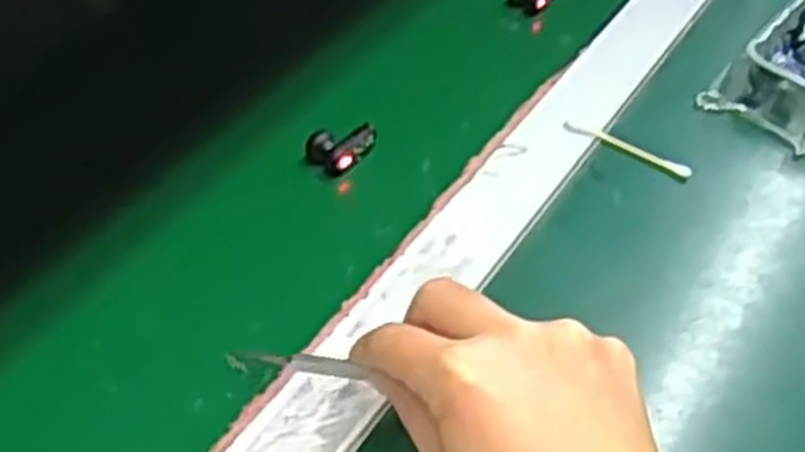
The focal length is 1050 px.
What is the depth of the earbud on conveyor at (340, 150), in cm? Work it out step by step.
Edges: (303, 155), (374, 145)
Actual size ≈ 3.6 cm
Apparent size = √((374 - 303)² + (155 - 145)²) = 72 px
Distance = focal length · actual size / apparent size = 1050 · 3.6 / 72 = 52.5 cm
